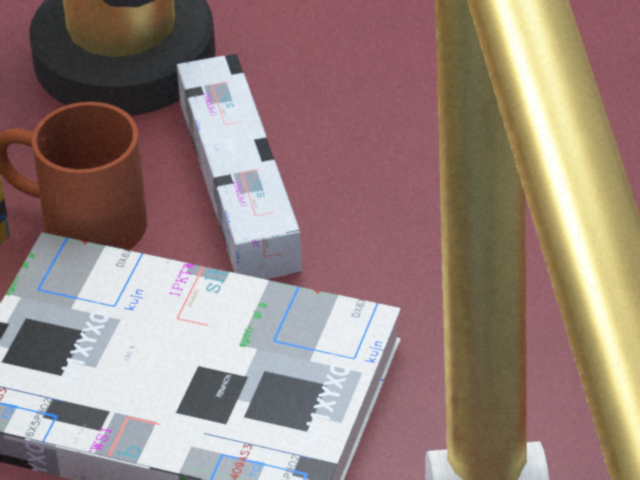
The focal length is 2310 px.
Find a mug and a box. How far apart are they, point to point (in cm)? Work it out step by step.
Mug: pixel (84, 194), depth ≈ 147.8 cm
Box: pixel (239, 169), depth ≈ 152.4 cm
Gap in the image plane ≈ 9.9 cm
Depth gap = 152.4 − 147.8 = 4.6 cm
Total distance = √(gap in the image plane² + depth gap²) = √(9.9² + 4.6²) = 10.9 cm
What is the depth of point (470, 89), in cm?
109.9
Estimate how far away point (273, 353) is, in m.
1.418
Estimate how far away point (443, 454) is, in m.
1.230
